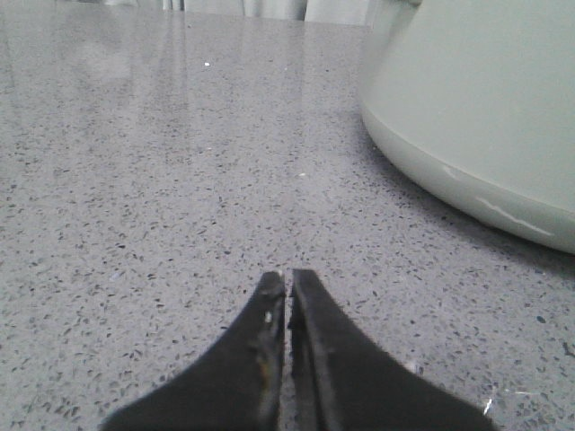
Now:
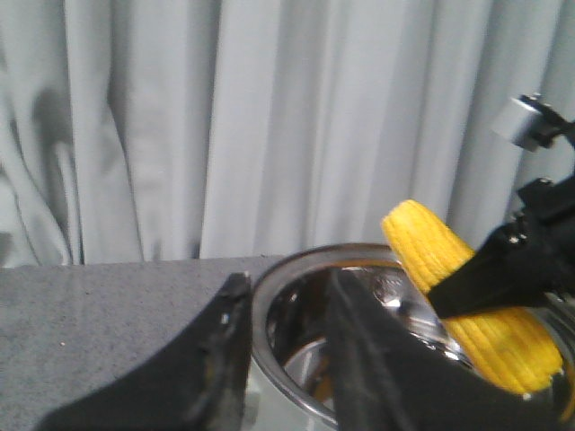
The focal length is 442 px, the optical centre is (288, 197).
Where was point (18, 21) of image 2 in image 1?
out of view
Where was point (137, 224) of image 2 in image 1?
out of view
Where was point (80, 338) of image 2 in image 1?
[182, 50]
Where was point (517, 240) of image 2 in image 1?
moved
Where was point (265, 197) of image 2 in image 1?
out of view
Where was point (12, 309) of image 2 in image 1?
[113, 26]
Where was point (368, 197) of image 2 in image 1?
out of view
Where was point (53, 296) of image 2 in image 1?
[153, 24]
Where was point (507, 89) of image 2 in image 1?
out of view
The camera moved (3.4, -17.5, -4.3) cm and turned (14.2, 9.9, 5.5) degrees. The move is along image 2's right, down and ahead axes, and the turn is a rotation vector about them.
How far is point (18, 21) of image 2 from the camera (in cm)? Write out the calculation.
In image 1: out of view, so can't triangulate
Estimated depth ≈ 52.0 cm
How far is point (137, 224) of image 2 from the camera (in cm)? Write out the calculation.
In image 1: out of view, so can't triangulate
Estimated depth ≈ 64.3 cm
